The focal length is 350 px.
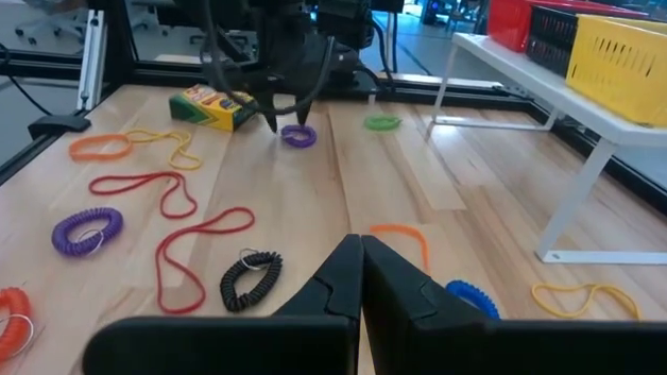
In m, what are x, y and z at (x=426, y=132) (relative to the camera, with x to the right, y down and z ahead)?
(0.145, -0.086, 0.537)

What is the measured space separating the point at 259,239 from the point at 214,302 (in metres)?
0.072

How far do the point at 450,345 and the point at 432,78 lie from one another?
752 mm

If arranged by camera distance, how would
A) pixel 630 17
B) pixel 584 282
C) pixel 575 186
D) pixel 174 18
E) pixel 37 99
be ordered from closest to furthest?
1. pixel 575 186
2. pixel 584 282
3. pixel 630 17
4. pixel 37 99
5. pixel 174 18

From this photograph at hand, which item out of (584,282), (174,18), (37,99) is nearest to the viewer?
(584,282)

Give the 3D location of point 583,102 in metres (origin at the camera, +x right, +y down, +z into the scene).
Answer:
(0.208, -0.071, 0.283)

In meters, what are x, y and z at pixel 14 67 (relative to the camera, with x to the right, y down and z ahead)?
(-0.505, -0.190, 0.540)

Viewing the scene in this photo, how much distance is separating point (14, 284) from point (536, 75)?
47.3 cm

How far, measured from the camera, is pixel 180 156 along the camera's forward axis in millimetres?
401

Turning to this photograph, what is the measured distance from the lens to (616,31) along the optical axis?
0.266m

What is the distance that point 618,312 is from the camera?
0.280 m

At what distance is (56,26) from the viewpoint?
3.383m

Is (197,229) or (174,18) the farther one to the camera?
(174,18)

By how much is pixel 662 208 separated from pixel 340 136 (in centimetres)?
40.9

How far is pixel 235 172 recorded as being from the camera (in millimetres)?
387

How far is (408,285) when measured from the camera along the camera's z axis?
0.070 meters

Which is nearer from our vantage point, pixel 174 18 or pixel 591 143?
pixel 591 143

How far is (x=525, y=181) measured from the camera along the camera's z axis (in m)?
0.445

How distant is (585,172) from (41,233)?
44.6 centimetres

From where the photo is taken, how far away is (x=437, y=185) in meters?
0.411

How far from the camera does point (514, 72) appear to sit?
362 millimetres

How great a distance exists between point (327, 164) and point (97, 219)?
0.794 ft

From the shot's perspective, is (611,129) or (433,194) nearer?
(611,129)
